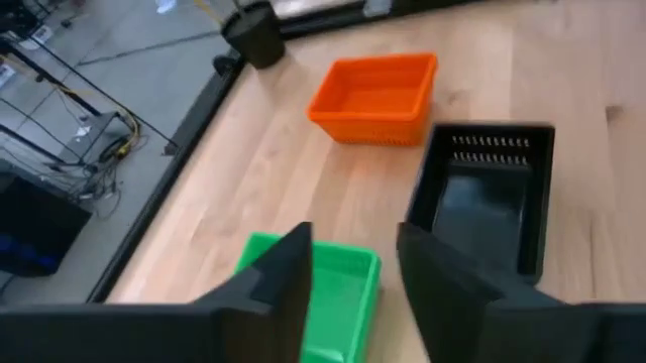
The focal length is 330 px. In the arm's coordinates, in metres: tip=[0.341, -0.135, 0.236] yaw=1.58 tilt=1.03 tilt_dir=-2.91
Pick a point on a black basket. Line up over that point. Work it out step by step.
Black basket: pixel (480, 195)
Where the gripper would land: (433, 358)
Gap right in the image ≈ 0.082 m
Gap up in the image ≈ 0.156 m
Image right, in the arm's axes = (cos(yaw), sin(yaw)) = (cos(1.58), sin(1.58)) = (-0.009, 1.000)
Image up, in the arm's axes = (-sin(yaw), cos(yaw)) = (-1.000, -0.009)
Move = gap right * image right + gap up * image up = 0.082 * (-0.009, 1.000) + 0.156 * (-1.000, -0.009) = (-0.157, 0.081) m
Goal = tip + move = (0.341, -0.135) + (-0.157, 0.081) = (0.184, -0.054) m
Distance to move = sqrt((-0.157)^2 + 0.081^2) = 0.177 m
Lined up before the move (within 0.02 m)? 0.177 >= 0.02, so no
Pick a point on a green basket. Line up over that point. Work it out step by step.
Green basket: pixel (346, 263)
Where the gripper would land: (433, 358)
Gap right in the image ≈ -0.067 m
Gap up in the image ≈ 0.089 m
Image right, in the arm's axes = (cos(yaw), sin(yaw)) = (cos(1.58), sin(1.58)) = (-0.009, 1.000)
Image up, in the arm's axes = (-sin(yaw), cos(yaw)) = (-1.000, -0.009)
Move = gap right * image right + gap up * image up = -0.067 * (-0.009, 1.000) + 0.089 * (-1.000, -0.009) = (-0.088, -0.068) m
Goal = tip + move = (0.341, -0.135) + (-0.088, -0.068) = (0.253, -0.203) m
Distance to move = sqrt((-0.088)^2 + (-0.068)^2) = 0.111 m
Lined up before the move (within 0.02 m)? 0.111 >= 0.02, so no
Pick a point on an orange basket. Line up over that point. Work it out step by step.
Orange basket: pixel (370, 102)
Where the gripper would land: (433, 358)
Gap right in the image ≈ -0.024 m
Gap up in the image ≈ 0.352 m
Image right, in the arm's axes = (cos(yaw), sin(yaw)) = (cos(1.58), sin(1.58)) = (-0.009, 1.000)
Image up, in the arm's axes = (-sin(yaw), cos(yaw)) = (-1.000, -0.009)
Move = gap right * image right + gap up * image up = -0.024 * (-0.009, 1.000) + 0.352 * (-1.000, -0.009) = (-0.352, -0.027) m
Goal = tip + move = (0.341, -0.135) + (-0.352, -0.027) = (-0.011, -0.162) m
Distance to move = sqrt((-0.352)^2 + (-0.027)^2) = 0.353 m
Lined up before the move (within 0.02 m)? 0.353 >= 0.02, so no
